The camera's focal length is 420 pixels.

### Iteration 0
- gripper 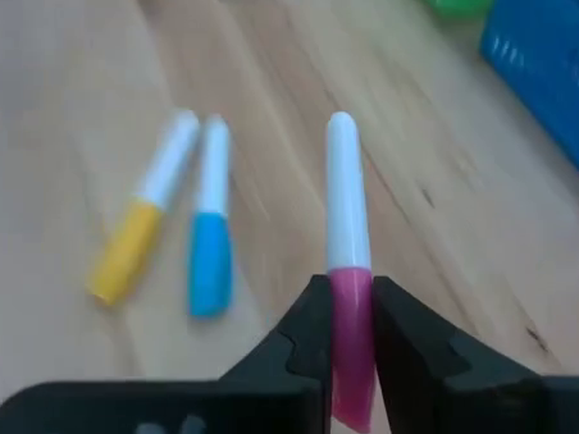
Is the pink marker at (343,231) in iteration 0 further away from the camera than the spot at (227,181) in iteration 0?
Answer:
No.

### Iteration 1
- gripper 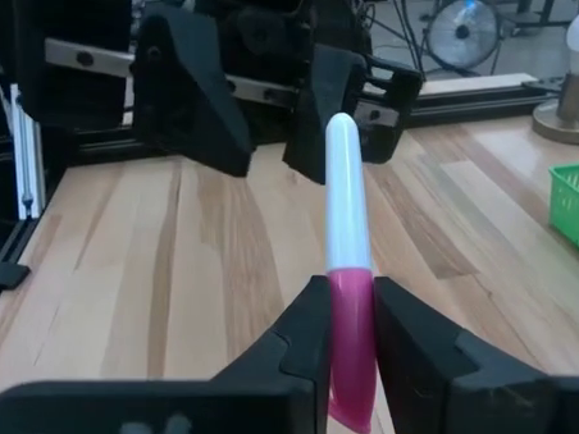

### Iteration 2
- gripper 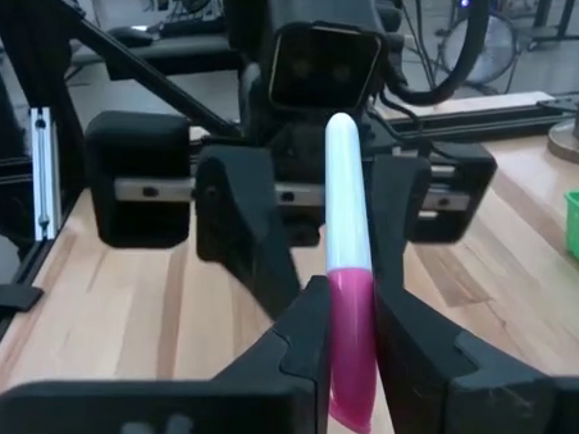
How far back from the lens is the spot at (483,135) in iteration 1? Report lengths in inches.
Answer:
22 in.
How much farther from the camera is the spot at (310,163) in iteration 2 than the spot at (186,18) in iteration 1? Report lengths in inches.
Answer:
1 in.
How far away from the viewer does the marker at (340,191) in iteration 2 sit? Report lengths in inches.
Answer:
5 in.
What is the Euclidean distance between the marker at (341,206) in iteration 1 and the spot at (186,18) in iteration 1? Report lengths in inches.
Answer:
4 in.
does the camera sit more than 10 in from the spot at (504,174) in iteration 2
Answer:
Yes.
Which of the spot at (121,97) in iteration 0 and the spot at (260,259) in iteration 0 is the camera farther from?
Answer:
The spot at (121,97) in iteration 0.
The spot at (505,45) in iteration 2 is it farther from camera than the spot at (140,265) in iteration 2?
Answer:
Yes.
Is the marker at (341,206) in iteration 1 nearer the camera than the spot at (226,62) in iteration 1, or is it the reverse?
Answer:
The marker at (341,206) in iteration 1.
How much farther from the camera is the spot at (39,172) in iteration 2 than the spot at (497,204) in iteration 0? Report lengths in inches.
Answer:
11 in.
